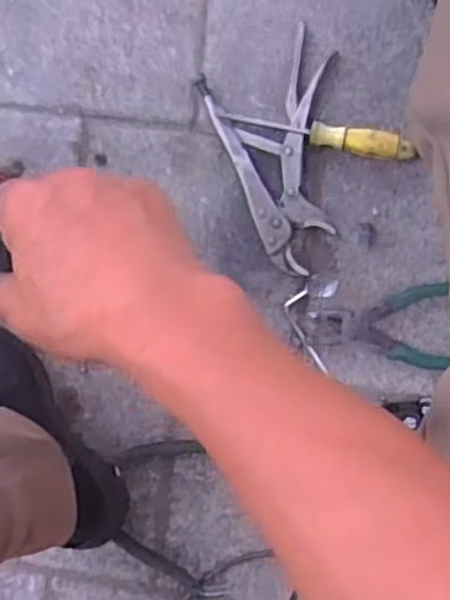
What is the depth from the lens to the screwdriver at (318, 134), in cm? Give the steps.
Edges: (221, 118), (412, 145)
Physical size parallel to the image plane ≈ 19.2 cm
Apparent size = √((412 - 221)² + (145 - 118)²) = 193 px
Focal length ≈ 720 px
Depth = focal length · physical size / apparent size = 720 · 19.2 / 193 = 71.6 cm
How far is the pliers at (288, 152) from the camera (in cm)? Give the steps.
Edges: (204, 77), (287, 273)
Physical size parallel to the image plane ≈ 21.4 cm
Apparent size = √((287 - 204)² + (273 - 77)²) = 213 px
Depth = focal length · physical size / apparent size = 720 · 21.4 / 213 = 72.3 cm
